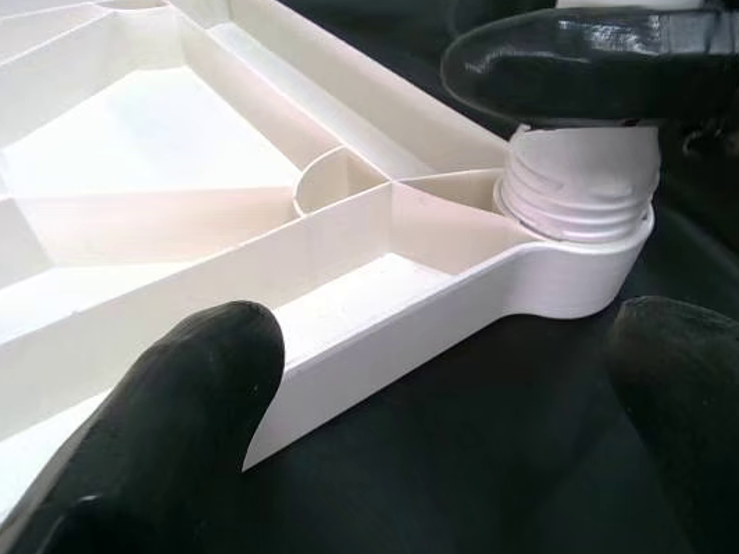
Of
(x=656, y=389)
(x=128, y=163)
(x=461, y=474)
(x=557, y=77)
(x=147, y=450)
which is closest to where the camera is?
(x=147, y=450)

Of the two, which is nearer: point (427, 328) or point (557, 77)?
point (557, 77)

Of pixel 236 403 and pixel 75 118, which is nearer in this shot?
pixel 236 403

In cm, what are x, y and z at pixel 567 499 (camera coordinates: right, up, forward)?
(5.5, -6.2, 15.4)

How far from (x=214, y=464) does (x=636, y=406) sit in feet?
0.212

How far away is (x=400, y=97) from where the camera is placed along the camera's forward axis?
0.849 feet

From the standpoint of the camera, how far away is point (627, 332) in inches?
3.60

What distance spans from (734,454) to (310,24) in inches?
11.46

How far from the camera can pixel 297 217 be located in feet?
0.601

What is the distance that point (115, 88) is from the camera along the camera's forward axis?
0.310m

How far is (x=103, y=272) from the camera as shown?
0.668 ft

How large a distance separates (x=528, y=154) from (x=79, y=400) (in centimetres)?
14.9

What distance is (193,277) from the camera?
6.43 inches

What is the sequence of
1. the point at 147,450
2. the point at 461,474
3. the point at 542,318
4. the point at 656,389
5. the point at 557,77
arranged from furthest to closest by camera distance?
the point at 542,318, the point at 461,474, the point at 557,77, the point at 656,389, the point at 147,450

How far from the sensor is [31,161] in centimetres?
26.0

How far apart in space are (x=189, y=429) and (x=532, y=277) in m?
0.143

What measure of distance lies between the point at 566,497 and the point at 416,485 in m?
0.042

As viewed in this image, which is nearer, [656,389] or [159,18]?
[656,389]

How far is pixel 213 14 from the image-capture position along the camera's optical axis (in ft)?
1.178

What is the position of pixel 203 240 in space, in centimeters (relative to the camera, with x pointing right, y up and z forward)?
(-5.7, 1.2, 20.0)

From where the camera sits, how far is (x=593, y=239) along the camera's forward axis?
0.176 meters

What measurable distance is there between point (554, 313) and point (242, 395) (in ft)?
0.466

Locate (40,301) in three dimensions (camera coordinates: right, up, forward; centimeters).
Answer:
(-10.9, -0.8, 19.4)
